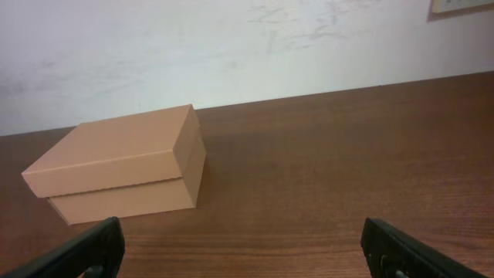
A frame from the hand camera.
Input: teleop check: sideways distance from claw to the lid?
Output: left: 14.4 centimetres
Input: With 40 centimetres more along my pointing direction, would I still be short of the lid? Reply YES or NO.
Output: NO
